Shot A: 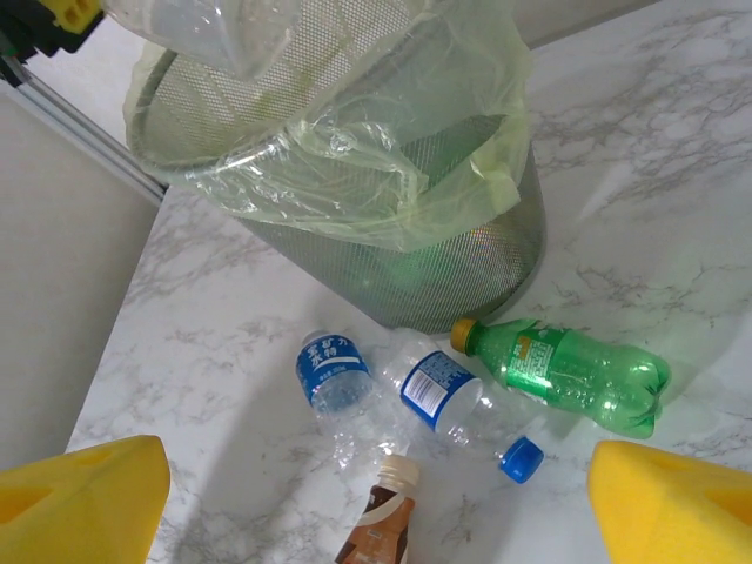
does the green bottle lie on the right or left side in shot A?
Right.

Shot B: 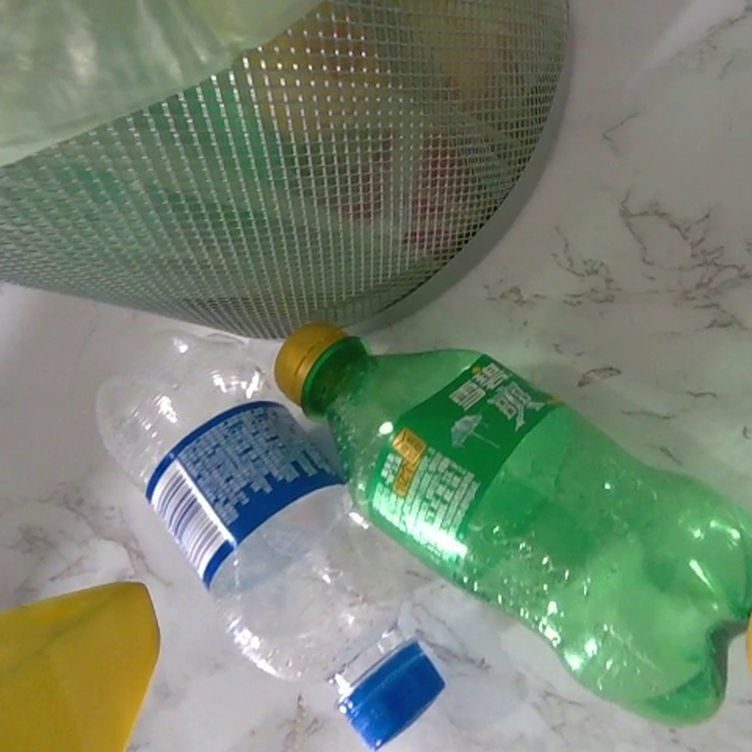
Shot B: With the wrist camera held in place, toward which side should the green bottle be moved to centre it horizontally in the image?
Left.

